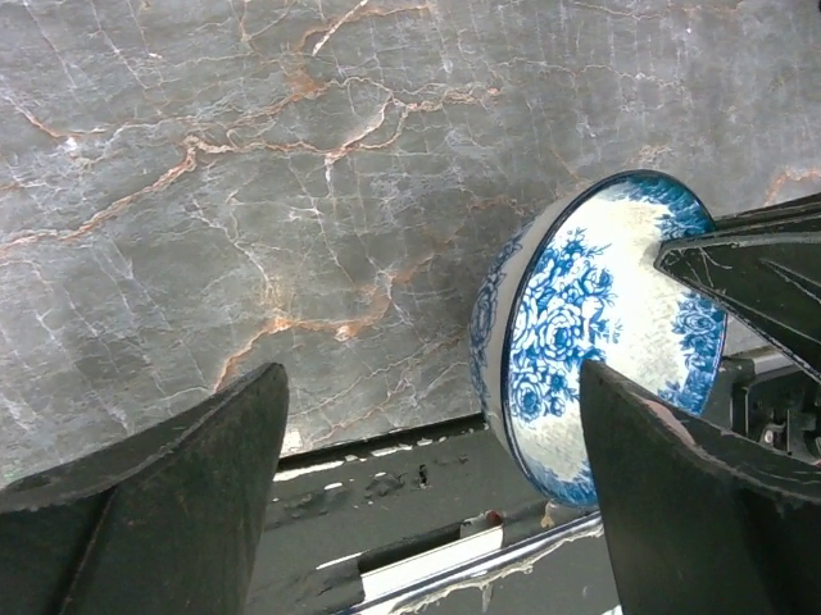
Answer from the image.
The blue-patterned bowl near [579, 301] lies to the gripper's right.
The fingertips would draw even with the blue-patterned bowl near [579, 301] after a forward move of 0.07 meters.
